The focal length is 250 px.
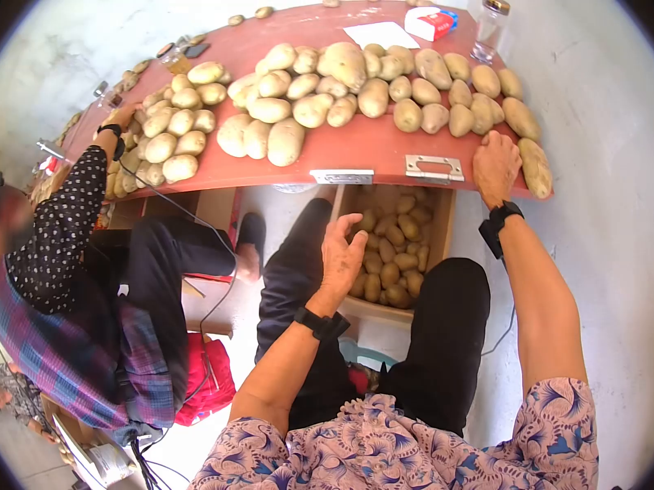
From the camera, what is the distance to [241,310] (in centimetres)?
79.6

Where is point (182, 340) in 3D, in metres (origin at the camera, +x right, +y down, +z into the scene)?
(-0.314, 0.204, 0.451)

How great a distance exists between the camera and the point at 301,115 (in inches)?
15.25

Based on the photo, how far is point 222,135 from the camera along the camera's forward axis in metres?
0.412

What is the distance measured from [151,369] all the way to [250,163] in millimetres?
430

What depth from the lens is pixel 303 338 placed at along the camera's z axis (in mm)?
321

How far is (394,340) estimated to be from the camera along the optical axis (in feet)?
2.375

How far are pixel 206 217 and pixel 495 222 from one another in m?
0.688

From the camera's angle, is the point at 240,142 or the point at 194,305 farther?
the point at 194,305

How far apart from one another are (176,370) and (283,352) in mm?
278

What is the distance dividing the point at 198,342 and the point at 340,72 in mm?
635

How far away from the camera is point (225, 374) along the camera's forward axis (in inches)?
21.89

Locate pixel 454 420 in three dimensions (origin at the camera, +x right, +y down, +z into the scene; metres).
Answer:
(0.220, 0.301, 0.312)

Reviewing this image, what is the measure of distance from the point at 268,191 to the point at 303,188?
0.450ft

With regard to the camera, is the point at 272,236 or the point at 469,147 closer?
the point at 469,147

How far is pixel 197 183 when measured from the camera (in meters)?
0.460

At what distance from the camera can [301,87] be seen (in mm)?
386

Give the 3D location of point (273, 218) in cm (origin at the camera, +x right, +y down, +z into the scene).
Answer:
(-18.6, -9.3, 86.4)

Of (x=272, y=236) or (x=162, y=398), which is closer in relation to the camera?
(x=162, y=398)

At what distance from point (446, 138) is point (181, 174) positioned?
0.511 meters

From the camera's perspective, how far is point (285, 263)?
49.7 cm
